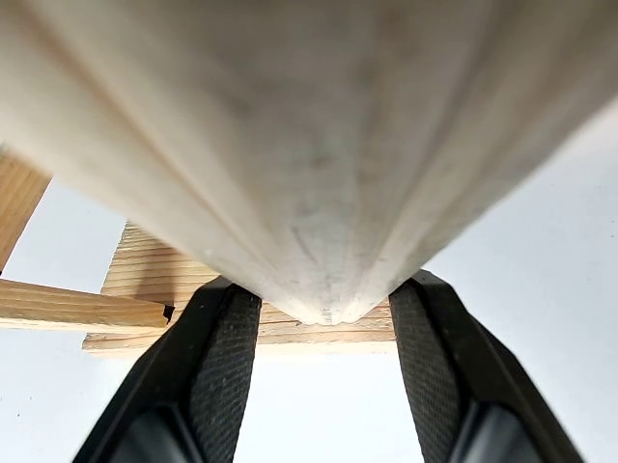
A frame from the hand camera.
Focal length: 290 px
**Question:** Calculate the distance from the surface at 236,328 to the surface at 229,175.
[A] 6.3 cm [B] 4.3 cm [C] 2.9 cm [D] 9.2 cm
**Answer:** B

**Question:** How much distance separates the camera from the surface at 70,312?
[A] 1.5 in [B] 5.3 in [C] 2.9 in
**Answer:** B

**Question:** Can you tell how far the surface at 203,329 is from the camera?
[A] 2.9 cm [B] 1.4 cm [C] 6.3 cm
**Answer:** C

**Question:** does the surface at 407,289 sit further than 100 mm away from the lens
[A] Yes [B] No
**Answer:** B

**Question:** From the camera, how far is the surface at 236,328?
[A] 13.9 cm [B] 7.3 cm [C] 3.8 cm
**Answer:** B

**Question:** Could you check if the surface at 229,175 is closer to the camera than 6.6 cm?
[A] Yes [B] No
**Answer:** A

